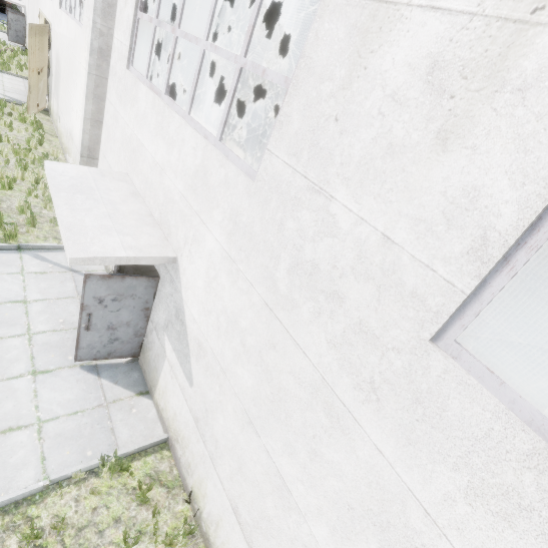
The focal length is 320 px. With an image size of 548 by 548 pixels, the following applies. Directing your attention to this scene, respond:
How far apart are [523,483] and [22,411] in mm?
6667

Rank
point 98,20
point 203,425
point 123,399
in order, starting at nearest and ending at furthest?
point 203,425
point 123,399
point 98,20

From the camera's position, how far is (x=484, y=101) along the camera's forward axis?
1869 mm

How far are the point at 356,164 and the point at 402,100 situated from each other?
0.53 meters

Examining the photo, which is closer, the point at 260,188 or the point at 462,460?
the point at 462,460

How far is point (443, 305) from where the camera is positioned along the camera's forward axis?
2.10 metres

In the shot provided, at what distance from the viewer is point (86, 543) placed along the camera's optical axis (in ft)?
14.4

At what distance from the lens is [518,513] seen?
1.85m

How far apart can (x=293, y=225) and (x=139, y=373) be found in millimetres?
5299

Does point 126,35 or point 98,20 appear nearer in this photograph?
point 126,35

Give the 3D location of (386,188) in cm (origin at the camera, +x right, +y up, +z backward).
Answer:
(83, 63, -237)

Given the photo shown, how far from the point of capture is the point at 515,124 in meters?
1.76

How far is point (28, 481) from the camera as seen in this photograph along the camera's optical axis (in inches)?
184

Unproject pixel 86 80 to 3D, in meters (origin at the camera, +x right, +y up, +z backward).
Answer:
(-5.81, 6.00, -9.80)

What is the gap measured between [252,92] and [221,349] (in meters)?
8.77

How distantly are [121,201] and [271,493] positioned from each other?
5.25m

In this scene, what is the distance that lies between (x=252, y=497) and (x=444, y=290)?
3378mm

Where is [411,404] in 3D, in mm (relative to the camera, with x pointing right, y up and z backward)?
(976, -925, -2303)

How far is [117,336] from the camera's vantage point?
20.6 feet

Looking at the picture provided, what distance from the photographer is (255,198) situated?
357 cm

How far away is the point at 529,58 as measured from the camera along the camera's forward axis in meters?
1.70

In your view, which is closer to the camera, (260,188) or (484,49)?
(484,49)

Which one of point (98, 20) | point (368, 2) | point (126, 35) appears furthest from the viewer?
point (98, 20)
